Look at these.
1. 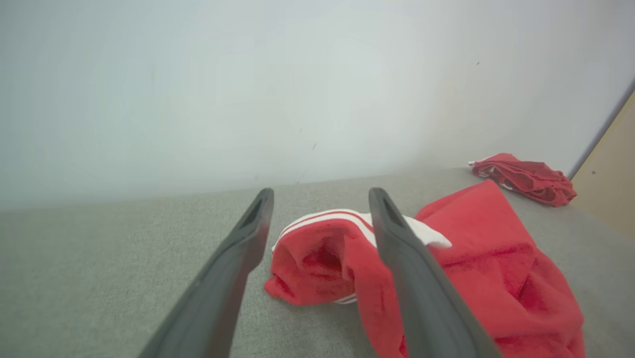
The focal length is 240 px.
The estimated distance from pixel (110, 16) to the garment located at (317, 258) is 42.3 cm.
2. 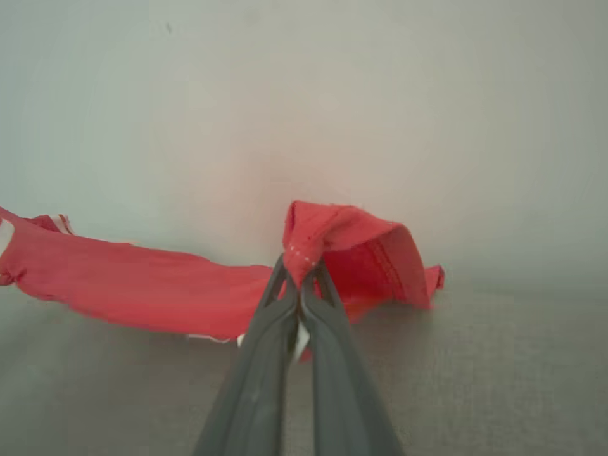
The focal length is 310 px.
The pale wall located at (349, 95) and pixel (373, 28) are 6.3 cm apart.
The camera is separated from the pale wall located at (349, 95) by 34.2 cm.
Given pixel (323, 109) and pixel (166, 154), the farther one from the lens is pixel (166, 154).
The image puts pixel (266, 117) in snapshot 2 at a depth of 39.5 cm.
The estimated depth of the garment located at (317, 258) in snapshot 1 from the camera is 17.8 cm.
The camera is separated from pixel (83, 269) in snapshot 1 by 20.5 cm.
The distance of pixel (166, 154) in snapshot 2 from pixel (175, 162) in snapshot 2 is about 1.8 cm.
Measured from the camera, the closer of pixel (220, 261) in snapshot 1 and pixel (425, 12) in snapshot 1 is pixel (220, 261) in snapshot 1.
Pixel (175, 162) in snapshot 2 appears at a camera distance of 49.4 cm.
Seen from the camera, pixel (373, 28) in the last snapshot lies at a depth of 30.3 cm.
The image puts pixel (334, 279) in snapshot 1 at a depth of 17.9 cm.
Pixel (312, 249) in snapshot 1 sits 17.1 cm from the camera.
